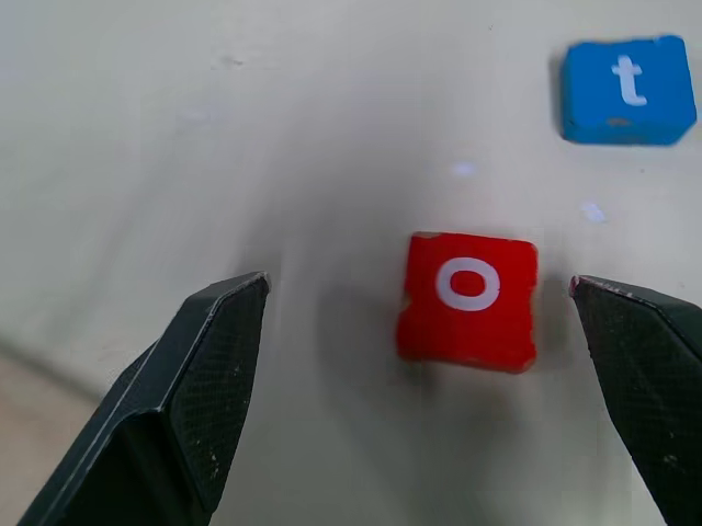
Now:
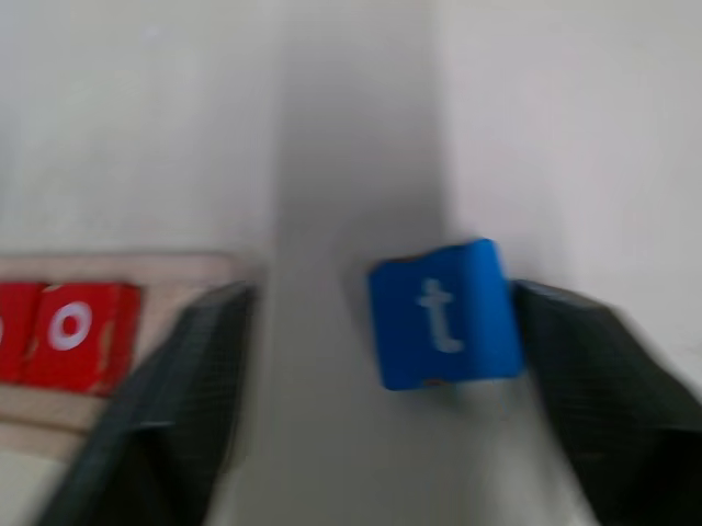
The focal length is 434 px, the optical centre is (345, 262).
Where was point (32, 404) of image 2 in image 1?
out of view
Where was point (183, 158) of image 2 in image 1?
[138, 301]
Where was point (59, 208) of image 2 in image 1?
out of view
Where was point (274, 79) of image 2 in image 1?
[274, 257]
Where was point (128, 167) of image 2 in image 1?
[72, 280]
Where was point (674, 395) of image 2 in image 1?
on the gripper
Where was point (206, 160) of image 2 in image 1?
[163, 317]
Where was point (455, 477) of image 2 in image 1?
out of view
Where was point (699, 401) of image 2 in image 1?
on the gripper
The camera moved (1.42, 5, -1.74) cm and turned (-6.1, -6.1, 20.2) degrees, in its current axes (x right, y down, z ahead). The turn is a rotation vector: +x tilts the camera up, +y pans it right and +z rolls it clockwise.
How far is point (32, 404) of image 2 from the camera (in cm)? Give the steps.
Match in image 1: out of view, so can't triangulate
Depth ≈ 13.5 cm
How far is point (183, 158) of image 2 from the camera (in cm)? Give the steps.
Match in image 1: (138, 301)
Lens distortion: small
Corrected for the turn = (138, 301) rotated by (6.1, 6.1, -20.2) degrees = (210, 313)
Shift in y = 313 - 158 = 155 px
Pixels from centre = 313 - 262 = 51 px
Depth = (focal length × move down - pixels from centre × move ahead) / shift = (434 × 5 - 51 × (-1.74)) / 155 = (2170 - (-88.74)) / 155 = 2258.74 / 155 = 14.6 cm
